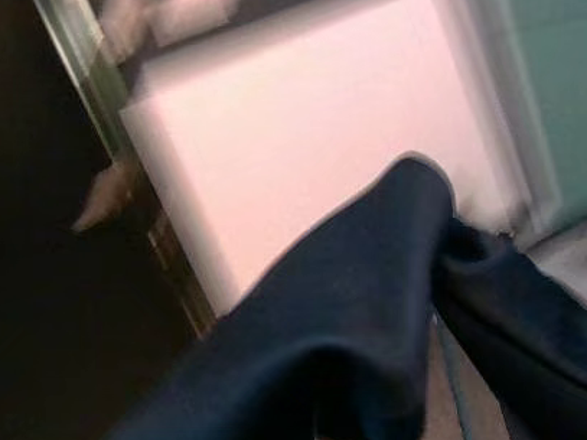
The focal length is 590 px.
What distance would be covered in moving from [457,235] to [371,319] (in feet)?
0.14

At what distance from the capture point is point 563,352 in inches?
3.62

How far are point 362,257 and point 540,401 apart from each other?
36 millimetres

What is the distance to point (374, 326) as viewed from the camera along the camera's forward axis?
0.237ft

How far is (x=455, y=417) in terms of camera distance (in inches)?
2.79

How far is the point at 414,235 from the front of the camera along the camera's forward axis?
0.09 m

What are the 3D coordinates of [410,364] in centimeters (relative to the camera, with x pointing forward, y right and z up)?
(6.9, 1.4, -1.7)

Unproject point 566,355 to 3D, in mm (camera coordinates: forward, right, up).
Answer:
(92, 43, -21)

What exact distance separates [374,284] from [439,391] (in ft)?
0.05

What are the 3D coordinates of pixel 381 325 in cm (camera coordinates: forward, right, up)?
(7.2, 1.1, -1.3)

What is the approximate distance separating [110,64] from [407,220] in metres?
1.06

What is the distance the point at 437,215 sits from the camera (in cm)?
10.1

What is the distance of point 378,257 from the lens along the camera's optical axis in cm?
8.8

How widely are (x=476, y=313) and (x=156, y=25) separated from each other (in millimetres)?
1069

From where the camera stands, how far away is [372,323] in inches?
2.85

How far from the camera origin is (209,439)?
0.07 metres

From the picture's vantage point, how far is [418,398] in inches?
2.69
